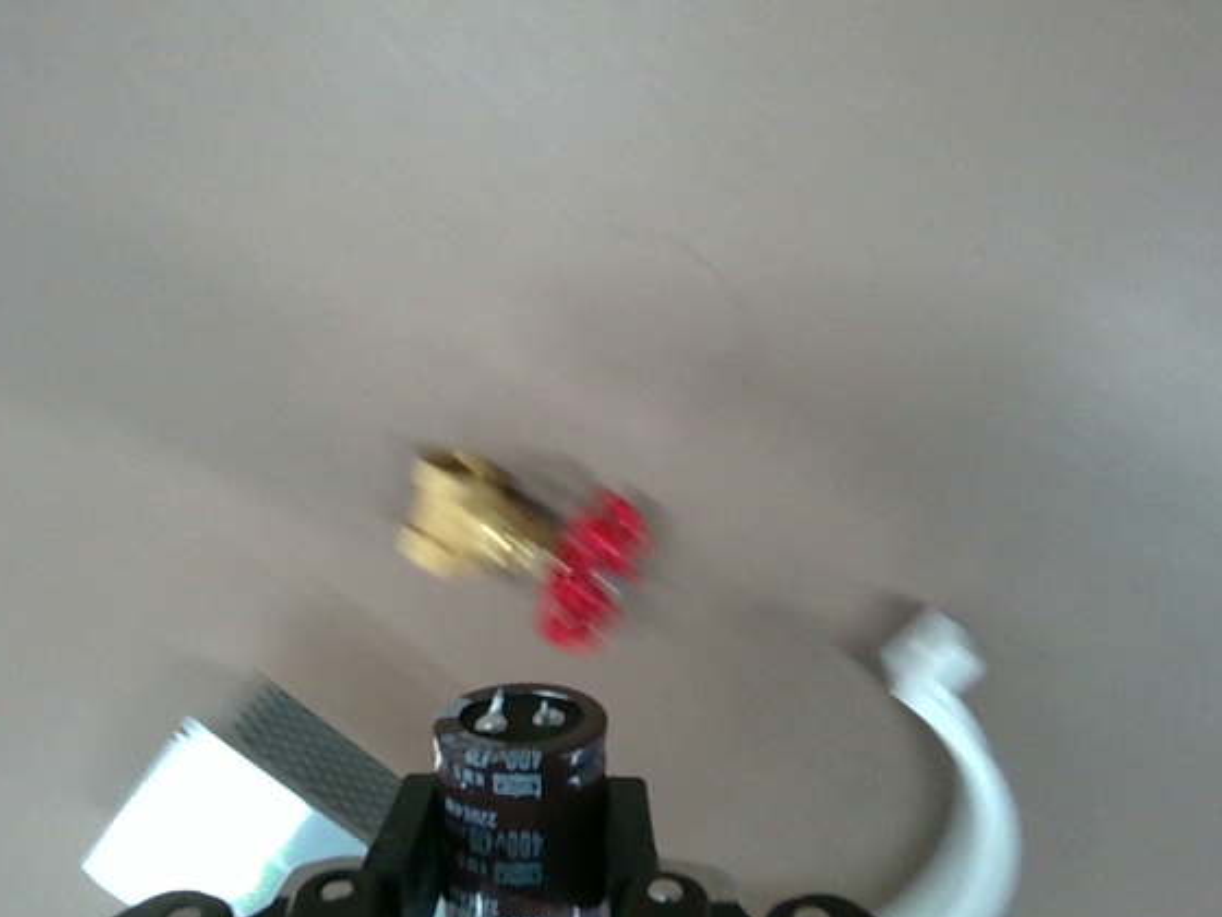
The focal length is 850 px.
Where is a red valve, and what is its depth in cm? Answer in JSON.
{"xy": [603, 540], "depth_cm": 24.5}
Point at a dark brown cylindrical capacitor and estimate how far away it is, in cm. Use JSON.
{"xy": [520, 747], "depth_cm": 13.3}
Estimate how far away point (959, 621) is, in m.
0.282
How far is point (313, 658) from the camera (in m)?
0.322
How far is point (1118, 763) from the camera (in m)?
0.293
